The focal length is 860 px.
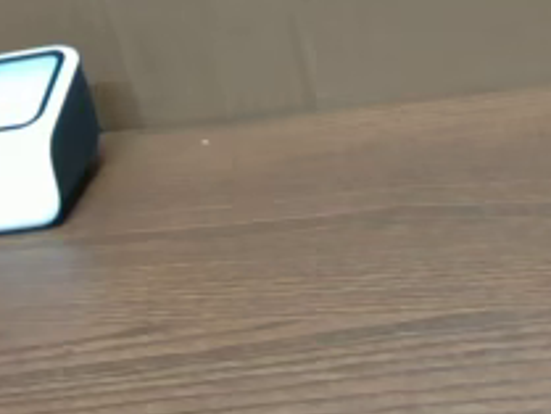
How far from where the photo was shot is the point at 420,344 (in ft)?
1.28

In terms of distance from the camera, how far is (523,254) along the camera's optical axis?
0.43 m

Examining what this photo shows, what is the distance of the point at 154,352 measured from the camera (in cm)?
43.4

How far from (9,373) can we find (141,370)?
0.244 ft

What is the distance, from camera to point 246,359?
0.41m

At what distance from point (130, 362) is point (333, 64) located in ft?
0.97

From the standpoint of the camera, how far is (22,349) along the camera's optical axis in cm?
46.0

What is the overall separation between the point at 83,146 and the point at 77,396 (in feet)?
0.82

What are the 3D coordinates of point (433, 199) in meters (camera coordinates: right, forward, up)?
(0.093, 0.501, 0.005)

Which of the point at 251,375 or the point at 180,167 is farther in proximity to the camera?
the point at 180,167

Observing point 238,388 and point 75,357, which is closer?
point 238,388

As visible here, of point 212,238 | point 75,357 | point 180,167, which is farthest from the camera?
point 180,167

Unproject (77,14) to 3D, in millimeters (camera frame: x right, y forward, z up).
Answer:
(-154, 665, 151)

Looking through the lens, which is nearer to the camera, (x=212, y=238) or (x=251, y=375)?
(x=251, y=375)

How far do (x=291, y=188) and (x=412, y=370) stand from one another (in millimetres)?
197

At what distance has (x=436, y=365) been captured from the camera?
1.236 ft

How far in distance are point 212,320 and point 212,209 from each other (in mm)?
119

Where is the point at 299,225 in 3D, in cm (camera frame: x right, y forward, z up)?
(1.5, 50.8, -1.0)

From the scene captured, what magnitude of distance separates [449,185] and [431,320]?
127 millimetres

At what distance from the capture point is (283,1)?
61.7 cm

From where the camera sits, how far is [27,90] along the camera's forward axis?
0.59 metres

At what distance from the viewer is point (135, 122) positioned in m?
0.70

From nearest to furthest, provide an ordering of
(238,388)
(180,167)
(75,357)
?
(238,388) → (75,357) → (180,167)
